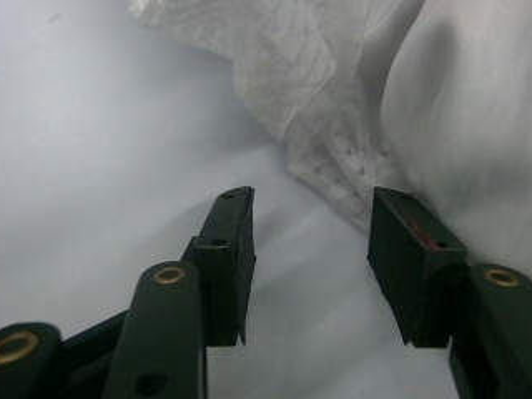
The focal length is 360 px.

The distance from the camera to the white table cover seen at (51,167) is 12cm.
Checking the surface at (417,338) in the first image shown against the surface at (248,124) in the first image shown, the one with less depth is the surface at (417,338) in the first image shown.
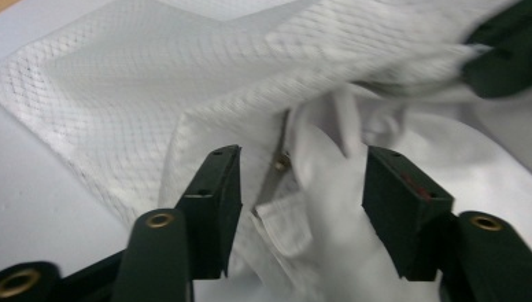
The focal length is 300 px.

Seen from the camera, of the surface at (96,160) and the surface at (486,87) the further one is the surface at (96,160).
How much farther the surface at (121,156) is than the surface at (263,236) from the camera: 4cm.
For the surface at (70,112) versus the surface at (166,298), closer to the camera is the surface at (166,298).
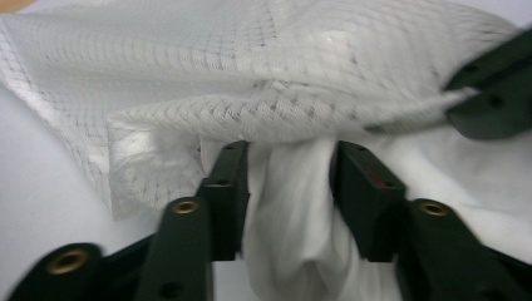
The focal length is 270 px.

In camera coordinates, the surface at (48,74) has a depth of 20cm.
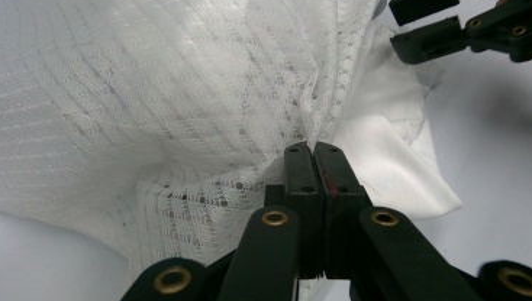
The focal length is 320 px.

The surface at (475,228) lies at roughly 20cm from the camera.
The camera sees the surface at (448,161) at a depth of 22cm.
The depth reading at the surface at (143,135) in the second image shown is 21cm.
